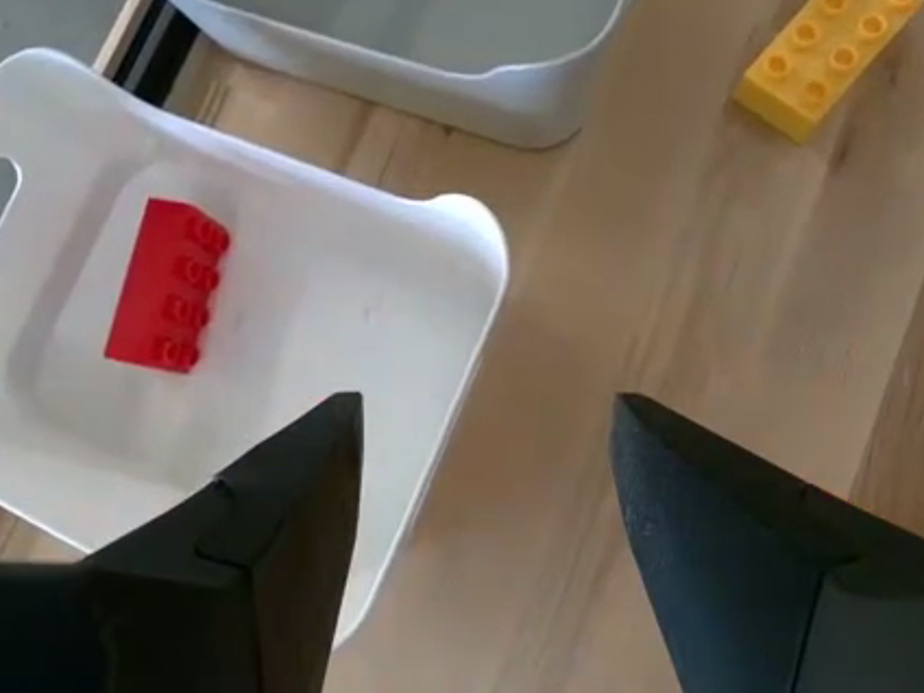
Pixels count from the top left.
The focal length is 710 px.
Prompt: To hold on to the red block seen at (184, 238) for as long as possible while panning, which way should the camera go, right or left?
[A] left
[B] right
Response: A

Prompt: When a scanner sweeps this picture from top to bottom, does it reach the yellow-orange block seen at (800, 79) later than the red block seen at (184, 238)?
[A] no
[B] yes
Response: A

